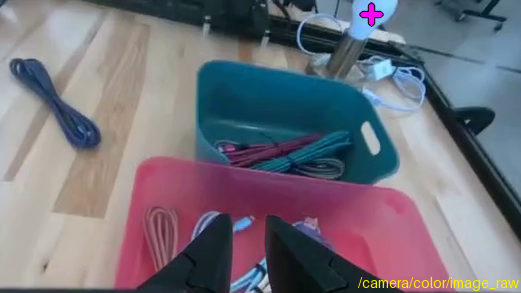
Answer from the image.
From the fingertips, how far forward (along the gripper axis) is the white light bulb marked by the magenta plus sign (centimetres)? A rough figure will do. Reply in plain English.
38 centimetres forward.
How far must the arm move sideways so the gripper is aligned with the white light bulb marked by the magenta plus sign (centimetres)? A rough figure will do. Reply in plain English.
From here, 20 centimetres to the right.
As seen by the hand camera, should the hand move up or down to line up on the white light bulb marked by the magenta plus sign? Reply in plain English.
The gripper should go up.
